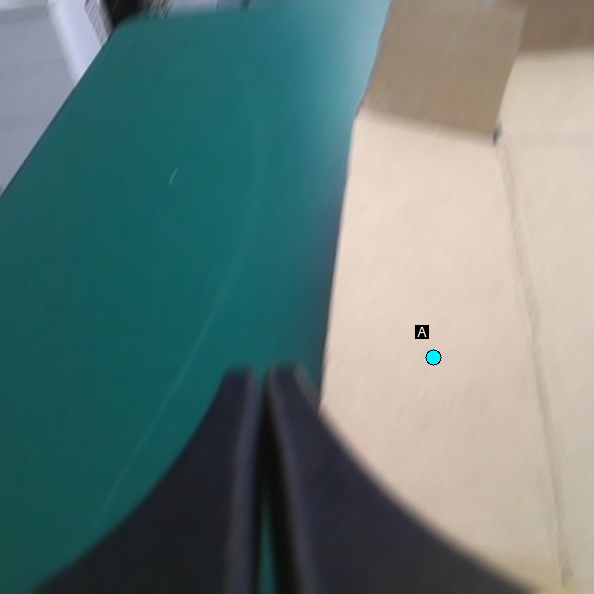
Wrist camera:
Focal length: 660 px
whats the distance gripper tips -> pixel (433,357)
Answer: I'd put it at 22.9cm.
